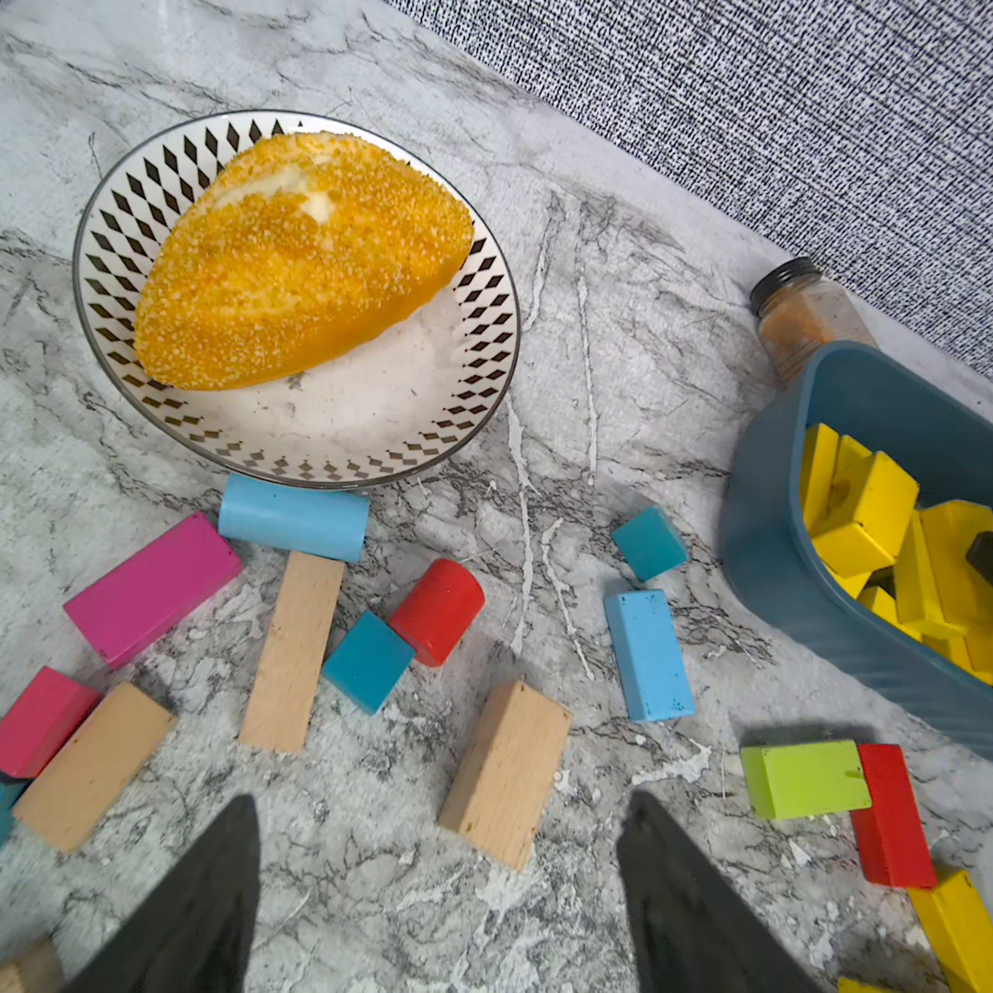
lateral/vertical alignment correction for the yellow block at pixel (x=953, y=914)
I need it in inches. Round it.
right 10 and down 8
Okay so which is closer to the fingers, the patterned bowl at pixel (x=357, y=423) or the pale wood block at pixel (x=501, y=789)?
pale wood block
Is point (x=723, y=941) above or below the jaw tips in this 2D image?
below
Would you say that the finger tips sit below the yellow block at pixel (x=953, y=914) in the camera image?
no
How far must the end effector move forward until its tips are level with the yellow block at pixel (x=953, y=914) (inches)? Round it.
4
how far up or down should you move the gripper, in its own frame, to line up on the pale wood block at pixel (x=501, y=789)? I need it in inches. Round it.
down 4
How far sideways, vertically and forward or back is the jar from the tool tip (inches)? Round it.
right 9, up 1 and forward 12
